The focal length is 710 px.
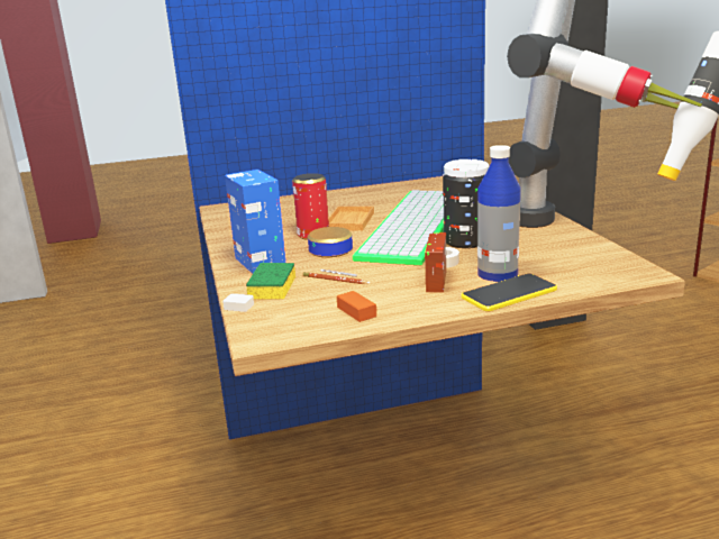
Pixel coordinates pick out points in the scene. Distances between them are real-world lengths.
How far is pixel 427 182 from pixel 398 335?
82.1 centimetres

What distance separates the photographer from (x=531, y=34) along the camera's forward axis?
117.6cm

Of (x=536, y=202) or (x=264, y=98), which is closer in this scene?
(x=536, y=202)

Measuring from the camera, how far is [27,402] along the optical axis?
217.9 cm

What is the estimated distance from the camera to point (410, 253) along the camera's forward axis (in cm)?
127.5

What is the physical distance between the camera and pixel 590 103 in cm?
219.6

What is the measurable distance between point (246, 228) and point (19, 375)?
4.916 ft

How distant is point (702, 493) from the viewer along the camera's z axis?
64.51 inches

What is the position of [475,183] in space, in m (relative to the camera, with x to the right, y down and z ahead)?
(0.209, -0.155, 1.278)

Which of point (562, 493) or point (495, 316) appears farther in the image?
point (562, 493)

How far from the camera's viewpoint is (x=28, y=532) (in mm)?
1640

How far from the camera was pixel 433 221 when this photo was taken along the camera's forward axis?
1.44 metres

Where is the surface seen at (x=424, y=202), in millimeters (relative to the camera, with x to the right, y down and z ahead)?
(142, -147, 1564)

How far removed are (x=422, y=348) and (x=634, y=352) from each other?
74.5 cm

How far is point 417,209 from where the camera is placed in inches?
59.85

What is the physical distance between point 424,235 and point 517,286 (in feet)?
0.92

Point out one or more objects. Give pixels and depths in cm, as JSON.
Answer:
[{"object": "block", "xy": [356, 305], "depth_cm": 106.3}, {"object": "bottle", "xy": [692, 115], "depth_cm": 110.8}, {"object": "tray", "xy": [351, 217], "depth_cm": 154.1}, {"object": "pencil", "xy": [335, 277], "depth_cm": 121.4}]

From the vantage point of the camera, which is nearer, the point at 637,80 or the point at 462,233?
the point at 637,80
